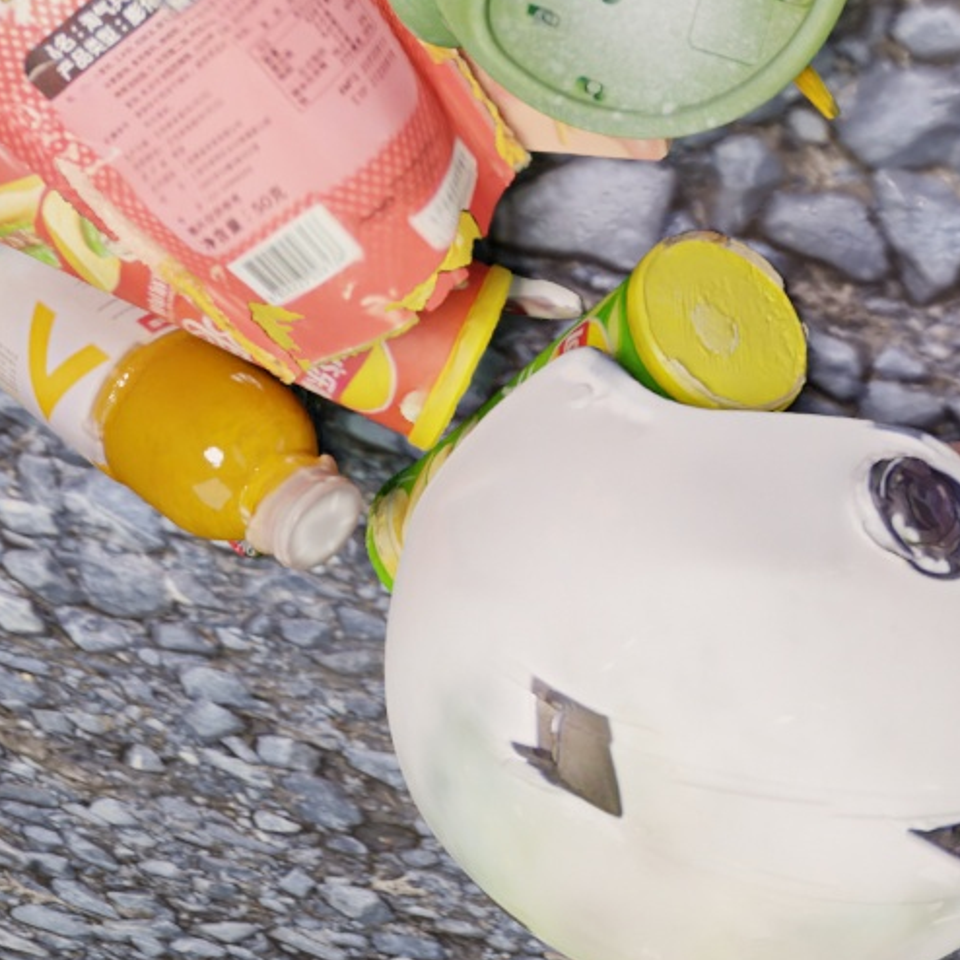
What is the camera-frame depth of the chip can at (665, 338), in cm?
68.4
